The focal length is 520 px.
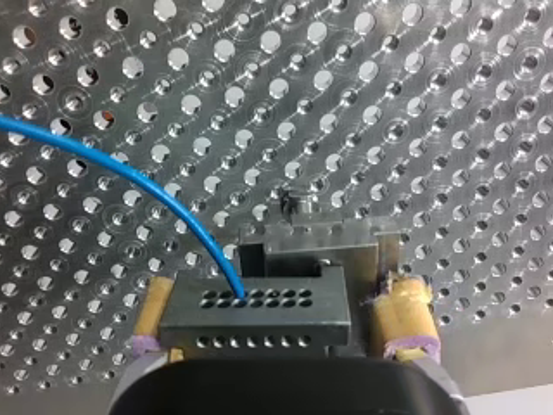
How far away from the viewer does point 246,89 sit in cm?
23.1

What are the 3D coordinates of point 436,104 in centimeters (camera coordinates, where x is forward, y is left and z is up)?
(23.8, -7.3, 4.7)

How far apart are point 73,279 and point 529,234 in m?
0.241

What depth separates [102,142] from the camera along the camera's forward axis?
0.241 metres

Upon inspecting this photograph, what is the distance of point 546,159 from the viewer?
25.2 centimetres

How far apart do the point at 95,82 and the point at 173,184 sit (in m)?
0.057

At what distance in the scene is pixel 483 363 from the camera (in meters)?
0.314

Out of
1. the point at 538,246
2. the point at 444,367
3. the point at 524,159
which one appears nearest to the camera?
the point at 524,159

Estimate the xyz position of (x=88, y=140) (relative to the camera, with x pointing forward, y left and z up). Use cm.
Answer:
(24.0, 8.6, 3.0)

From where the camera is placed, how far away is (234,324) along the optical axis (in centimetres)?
10.9

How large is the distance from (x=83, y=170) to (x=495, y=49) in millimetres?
193

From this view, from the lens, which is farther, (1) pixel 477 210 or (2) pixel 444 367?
(2) pixel 444 367

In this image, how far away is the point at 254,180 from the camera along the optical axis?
25.2 centimetres

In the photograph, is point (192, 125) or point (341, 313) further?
point (192, 125)

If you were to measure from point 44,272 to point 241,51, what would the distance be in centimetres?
15.4

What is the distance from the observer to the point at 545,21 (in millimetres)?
222

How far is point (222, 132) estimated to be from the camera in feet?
0.788

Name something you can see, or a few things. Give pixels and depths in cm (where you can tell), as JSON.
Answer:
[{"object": "metal holder", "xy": [310, 248], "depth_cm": 12.7}, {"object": "cable", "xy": [90, 147]}, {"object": "dark connector", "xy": [253, 315], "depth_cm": 11.1}]
